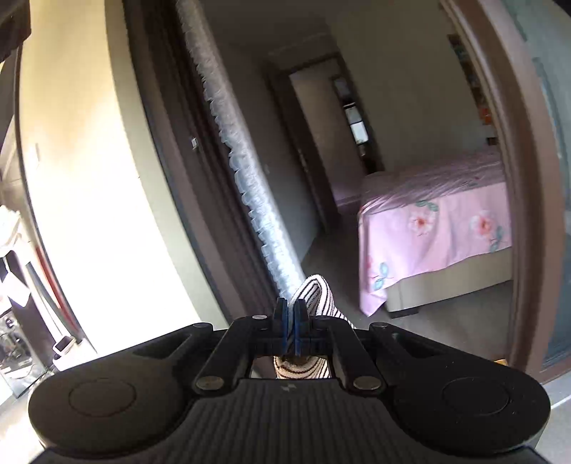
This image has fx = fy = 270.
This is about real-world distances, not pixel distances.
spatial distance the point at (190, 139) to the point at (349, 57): 275.2 cm.
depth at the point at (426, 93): 239.7 cm.
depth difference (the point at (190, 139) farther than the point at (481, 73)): 32.0 cm.
